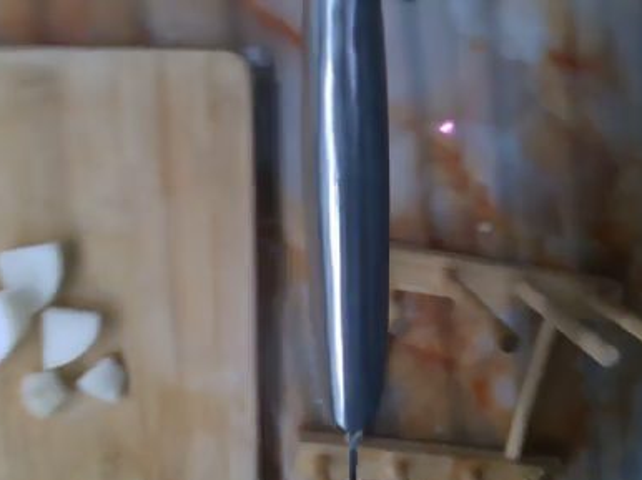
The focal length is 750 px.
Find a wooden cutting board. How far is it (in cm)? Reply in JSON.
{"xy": [9, 148], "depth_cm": 32.1}
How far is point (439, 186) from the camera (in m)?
0.381
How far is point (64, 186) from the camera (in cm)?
33.0
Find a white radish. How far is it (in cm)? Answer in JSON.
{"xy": [69, 324], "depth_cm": 33.8}
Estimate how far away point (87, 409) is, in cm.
36.2
